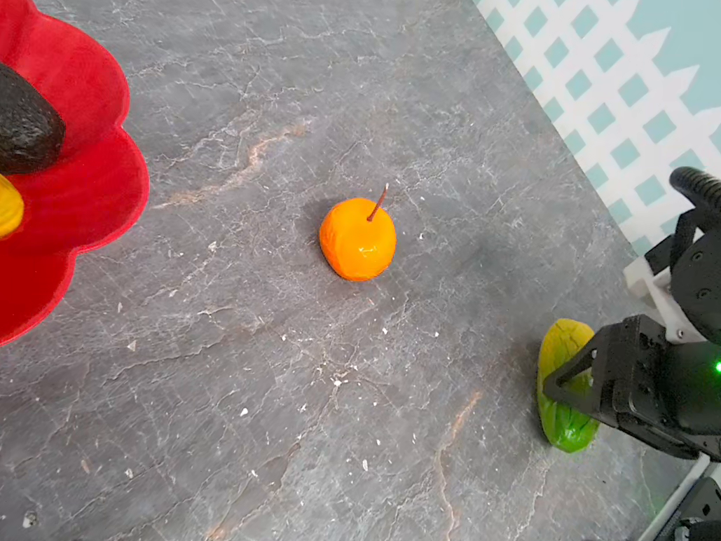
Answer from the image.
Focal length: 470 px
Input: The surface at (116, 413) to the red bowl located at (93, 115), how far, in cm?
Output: 17.0 cm
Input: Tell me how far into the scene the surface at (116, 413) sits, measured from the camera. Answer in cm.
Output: 24.6 cm
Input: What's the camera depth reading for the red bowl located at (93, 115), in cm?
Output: 28.6 cm
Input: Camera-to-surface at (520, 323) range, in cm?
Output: 46.6 cm
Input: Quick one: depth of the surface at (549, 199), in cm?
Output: 61.6 cm
